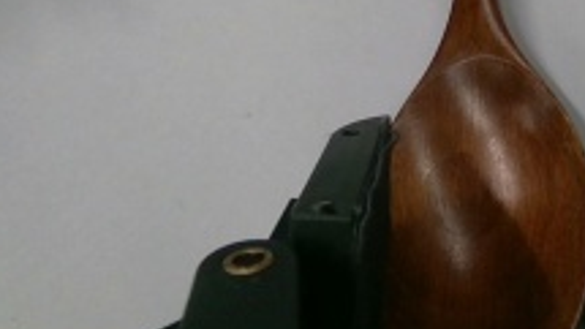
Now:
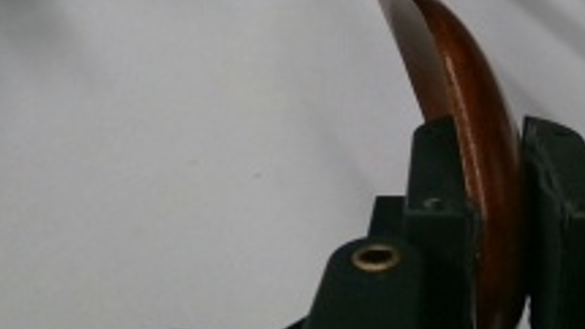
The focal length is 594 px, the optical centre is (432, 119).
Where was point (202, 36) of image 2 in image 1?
out of view
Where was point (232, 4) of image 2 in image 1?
out of view
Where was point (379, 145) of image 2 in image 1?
hidden
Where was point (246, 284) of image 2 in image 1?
hidden
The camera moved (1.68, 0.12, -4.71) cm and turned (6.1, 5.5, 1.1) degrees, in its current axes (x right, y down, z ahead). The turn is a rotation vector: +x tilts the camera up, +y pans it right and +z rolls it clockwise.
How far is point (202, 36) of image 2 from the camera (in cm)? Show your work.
Same point in image 1: out of view, so can't triangulate
Estimated depth ≈ 20.7 cm
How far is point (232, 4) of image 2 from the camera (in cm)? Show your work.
Same point in image 1: out of view, so can't triangulate
Estimated depth ≈ 21.3 cm
